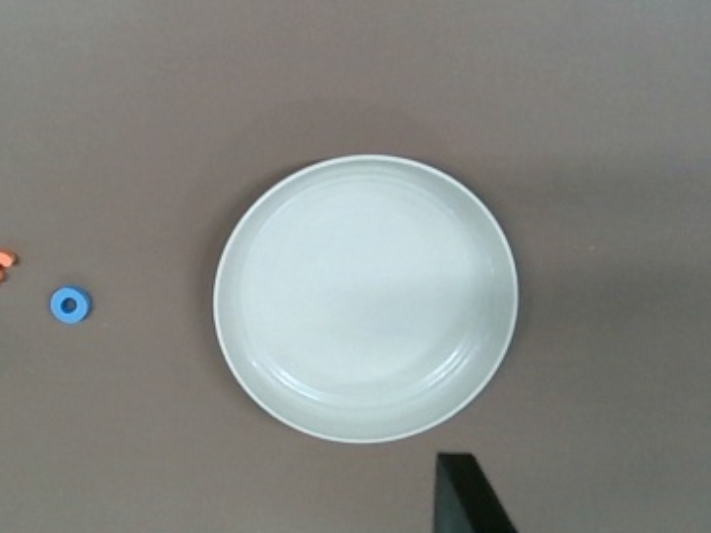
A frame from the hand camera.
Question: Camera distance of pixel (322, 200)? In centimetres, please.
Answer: 49.6

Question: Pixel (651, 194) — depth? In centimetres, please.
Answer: 52.3

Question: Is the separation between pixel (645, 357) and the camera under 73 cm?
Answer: yes

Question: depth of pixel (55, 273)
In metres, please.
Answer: 0.497

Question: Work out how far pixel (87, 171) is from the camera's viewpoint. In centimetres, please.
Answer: 47.8

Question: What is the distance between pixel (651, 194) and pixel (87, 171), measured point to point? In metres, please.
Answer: 0.373

